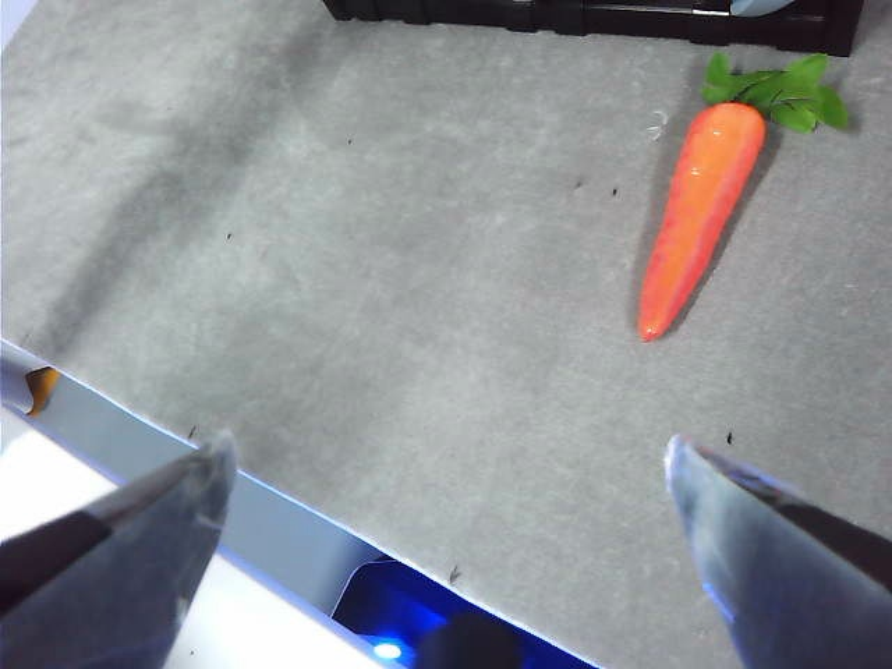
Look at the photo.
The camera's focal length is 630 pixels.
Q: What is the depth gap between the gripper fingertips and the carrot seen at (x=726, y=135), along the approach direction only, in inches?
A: Approx. 9.5 inches.
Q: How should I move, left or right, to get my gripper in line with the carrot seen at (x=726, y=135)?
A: Right.
